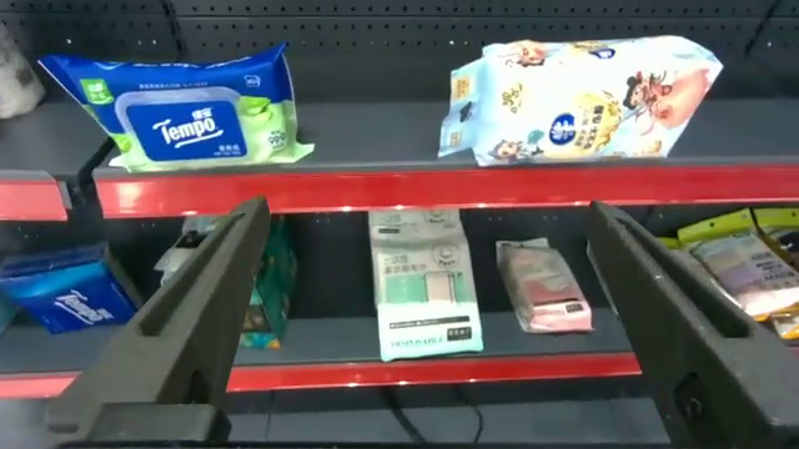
[request] Is the blue pack near x=68, y=286 to the right of the wipes pack near x=589, y=99 or to the left of it, in the image?
[reply] left
[request] Is the blue pack near x=68, y=286 closer to the camera or farther from it than the wipes pack near x=589, y=99?
[reply] farther
[request] In this photo, would you say the wipes pack near x=589, y=99 is down or up from the blue pack near x=68, y=286?
[reply] up
[request] I'm curious, is the wipes pack near x=589, y=99 wider than 16 cm? Write 1 for yes and 0 for no.
[reply] 0
